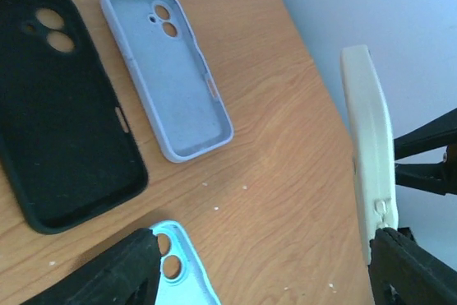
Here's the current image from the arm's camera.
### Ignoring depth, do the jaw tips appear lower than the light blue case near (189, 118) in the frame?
yes

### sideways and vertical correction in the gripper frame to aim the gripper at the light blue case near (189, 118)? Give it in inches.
left 2.6 and down 1.5

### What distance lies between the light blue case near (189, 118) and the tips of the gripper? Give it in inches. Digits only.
7.9

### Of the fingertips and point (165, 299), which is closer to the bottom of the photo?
point (165, 299)

